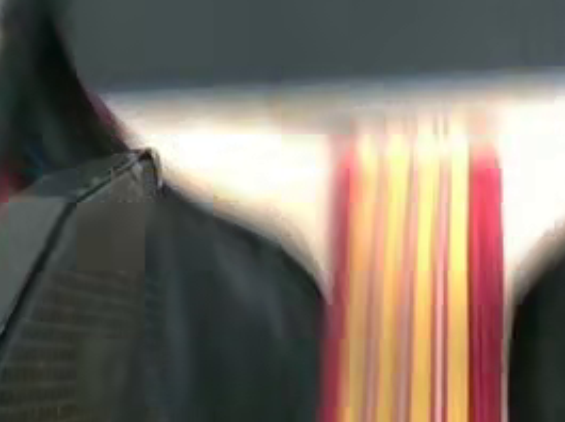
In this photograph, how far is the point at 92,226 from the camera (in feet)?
0.28

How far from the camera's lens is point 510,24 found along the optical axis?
0.17 m

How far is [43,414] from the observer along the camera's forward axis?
0.244 ft

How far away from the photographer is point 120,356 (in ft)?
0.32
